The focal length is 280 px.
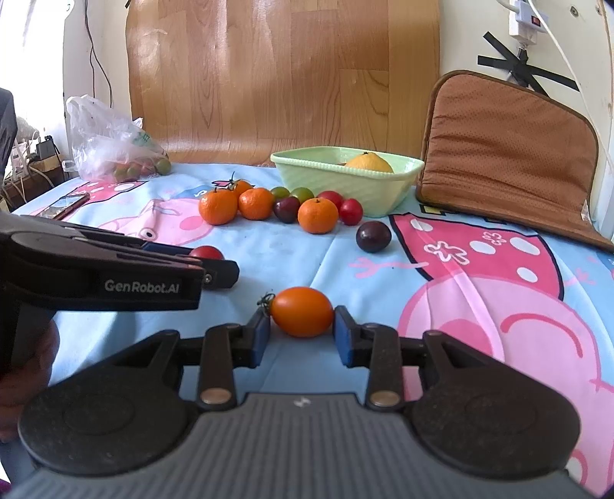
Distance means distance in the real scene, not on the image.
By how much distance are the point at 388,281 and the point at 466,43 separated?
0.476 metres

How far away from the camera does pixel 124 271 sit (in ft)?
0.304

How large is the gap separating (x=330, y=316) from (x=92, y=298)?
108 millimetres

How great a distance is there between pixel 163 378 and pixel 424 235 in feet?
0.877

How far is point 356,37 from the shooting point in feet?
1.313

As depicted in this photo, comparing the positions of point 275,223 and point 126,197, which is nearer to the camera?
point 275,223

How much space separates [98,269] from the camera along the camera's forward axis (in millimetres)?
82

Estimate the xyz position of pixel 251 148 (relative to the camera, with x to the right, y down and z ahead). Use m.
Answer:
(-0.105, -0.216, 0.597)

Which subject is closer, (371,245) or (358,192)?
(371,245)

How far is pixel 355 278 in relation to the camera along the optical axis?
0.685ft

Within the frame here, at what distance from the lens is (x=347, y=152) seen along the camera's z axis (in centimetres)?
45.4

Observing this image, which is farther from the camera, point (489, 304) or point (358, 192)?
point (358, 192)

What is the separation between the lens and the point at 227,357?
0.075m

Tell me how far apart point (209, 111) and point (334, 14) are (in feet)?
1.163

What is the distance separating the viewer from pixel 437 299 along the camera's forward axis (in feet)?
0.603

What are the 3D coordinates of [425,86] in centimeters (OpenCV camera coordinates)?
(22.4, -28.5, 41.6)

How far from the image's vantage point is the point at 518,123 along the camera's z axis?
0.361m

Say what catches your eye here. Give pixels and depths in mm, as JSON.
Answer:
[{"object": "oblong orange tomato", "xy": [302, 311], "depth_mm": 135}, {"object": "phone", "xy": [69, 204], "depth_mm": 359}]
